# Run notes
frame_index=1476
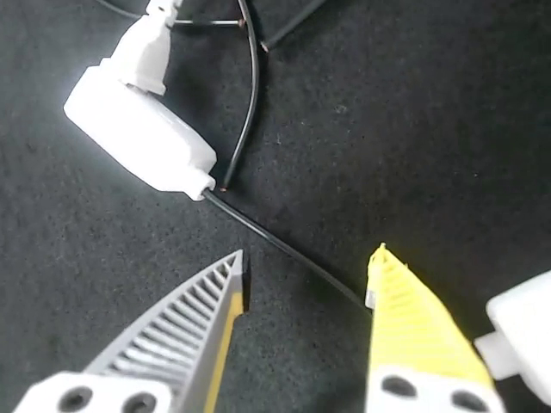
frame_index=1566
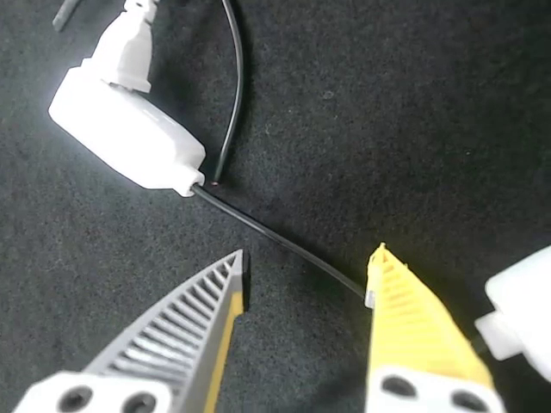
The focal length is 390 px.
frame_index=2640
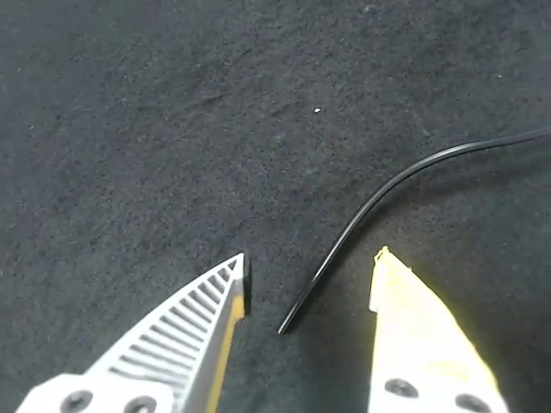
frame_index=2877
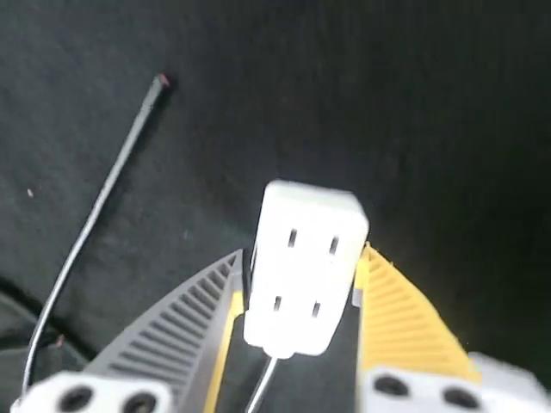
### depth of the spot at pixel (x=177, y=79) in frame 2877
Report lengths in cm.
Roughly 11.6 cm from the viewpoint.

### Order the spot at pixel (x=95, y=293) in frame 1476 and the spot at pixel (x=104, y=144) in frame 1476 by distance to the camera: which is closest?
Going with the spot at pixel (x=104, y=144) in frame 1476.

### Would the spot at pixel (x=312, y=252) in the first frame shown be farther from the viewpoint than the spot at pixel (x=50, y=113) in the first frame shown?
no

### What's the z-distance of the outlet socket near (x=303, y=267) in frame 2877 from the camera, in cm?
Roughly 11.1 cm.

